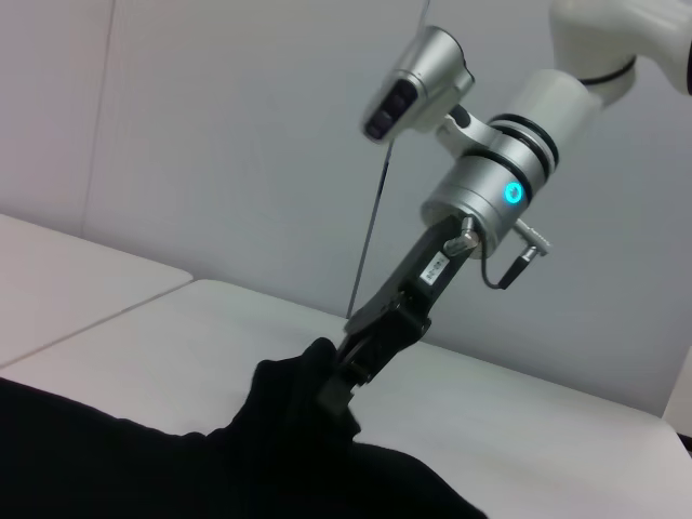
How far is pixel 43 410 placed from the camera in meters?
0.447

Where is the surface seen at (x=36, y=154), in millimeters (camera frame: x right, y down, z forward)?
(-394, -143, 868)

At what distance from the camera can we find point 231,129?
806 millimetres

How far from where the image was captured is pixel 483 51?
28.67 inches

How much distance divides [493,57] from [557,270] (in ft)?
0.817

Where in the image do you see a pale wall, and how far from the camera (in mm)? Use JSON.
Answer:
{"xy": [217, 142], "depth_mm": 812}

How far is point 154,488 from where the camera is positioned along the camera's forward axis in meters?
0.383

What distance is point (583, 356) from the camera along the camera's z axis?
76.6 centimetres

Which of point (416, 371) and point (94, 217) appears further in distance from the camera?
point (94, 217)

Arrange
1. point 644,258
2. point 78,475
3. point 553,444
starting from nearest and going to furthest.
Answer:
point 78,475 < point 553,444 < point 644,258

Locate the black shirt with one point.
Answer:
[287,395]

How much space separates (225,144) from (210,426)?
419 mm

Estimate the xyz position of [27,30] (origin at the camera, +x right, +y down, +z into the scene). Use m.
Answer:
(-0.392, -0.293, 0.837)

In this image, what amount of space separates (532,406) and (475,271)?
0.172m

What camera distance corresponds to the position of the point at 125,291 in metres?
0.717

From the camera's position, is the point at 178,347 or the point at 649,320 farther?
the point at 649,320

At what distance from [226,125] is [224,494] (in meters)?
0.516

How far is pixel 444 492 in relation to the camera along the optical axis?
44.6cm

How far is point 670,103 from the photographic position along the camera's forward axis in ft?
2.296
